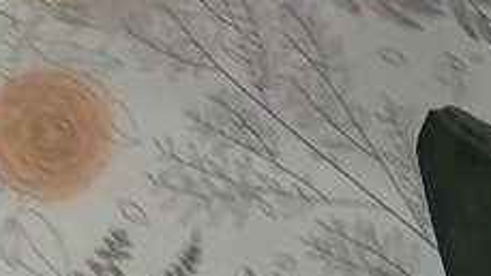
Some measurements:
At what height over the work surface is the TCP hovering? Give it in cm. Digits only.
10.4

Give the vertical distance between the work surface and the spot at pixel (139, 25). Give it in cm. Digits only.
0.0

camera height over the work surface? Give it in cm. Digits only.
25.0

